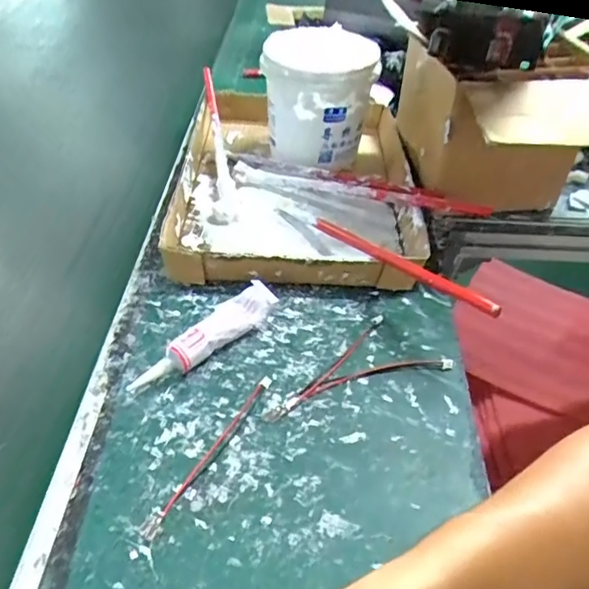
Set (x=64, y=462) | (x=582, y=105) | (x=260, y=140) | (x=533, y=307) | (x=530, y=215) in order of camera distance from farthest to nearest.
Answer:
(x=533, y=307) > (x=260, y=140) > (x=530, y=215) > (x=582, y=105) > (x=64, y=462)

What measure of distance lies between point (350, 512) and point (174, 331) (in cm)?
20.2

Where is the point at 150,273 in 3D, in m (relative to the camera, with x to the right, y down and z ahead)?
(-0.134, -0.019, 0.499)

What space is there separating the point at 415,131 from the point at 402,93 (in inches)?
6.22

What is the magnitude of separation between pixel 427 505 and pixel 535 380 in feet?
2.463

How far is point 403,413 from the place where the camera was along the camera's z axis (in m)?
0.393

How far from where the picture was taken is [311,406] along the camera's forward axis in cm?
39.6

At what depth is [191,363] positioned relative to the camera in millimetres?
409

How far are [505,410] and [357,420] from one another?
652 millimetres

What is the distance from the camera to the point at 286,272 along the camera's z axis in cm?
48.0

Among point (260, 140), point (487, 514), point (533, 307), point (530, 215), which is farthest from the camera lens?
point (533, 307)

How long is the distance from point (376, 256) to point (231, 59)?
630 mm

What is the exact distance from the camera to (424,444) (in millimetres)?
376

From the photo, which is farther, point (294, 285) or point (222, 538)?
point (294, 285)

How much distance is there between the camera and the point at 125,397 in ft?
1.309

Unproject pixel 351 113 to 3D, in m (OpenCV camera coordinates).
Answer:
(0.065, -0.206, 0.610)

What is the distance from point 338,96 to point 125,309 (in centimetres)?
32.3

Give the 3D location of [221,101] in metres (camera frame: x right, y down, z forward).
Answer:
(-0.100, -0.263, 0.731)

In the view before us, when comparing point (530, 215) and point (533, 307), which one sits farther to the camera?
point (533, 307)

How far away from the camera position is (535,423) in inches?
35.95

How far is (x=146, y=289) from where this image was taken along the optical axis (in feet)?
1.593

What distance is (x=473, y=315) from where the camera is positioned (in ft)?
3.258

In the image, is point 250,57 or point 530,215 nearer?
point 530,215
